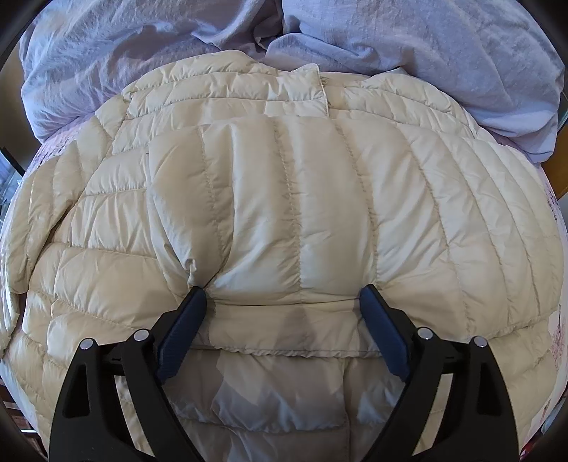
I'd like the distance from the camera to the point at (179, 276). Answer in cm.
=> 10.4 centimeters
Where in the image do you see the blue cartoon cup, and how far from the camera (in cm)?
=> I can't tell, because I don't see any blue cartoon cup.
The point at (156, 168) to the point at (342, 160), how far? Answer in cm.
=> 10.3 centimeters
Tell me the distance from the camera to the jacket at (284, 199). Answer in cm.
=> 10.6 centimeters
